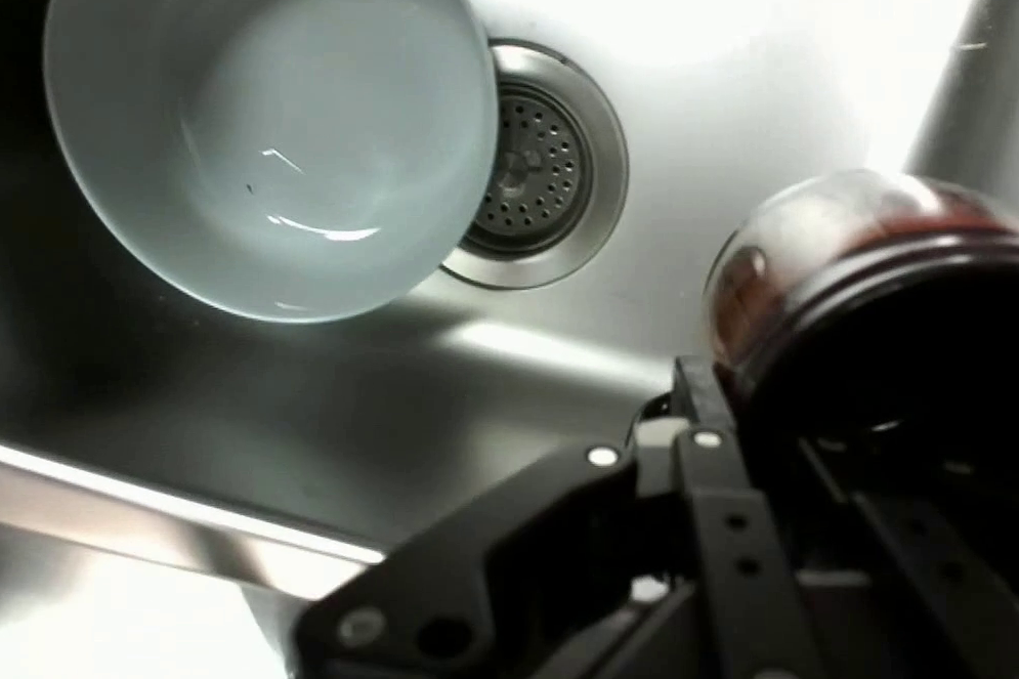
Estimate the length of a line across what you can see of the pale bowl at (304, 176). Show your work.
Physical size ≈ 18.1 cm
Edges: (59, 146), (496, 146)
Apparent size = 496 - 59 = 437 px
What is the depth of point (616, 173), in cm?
36.6
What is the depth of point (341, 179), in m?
0.37
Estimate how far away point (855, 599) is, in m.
0.09
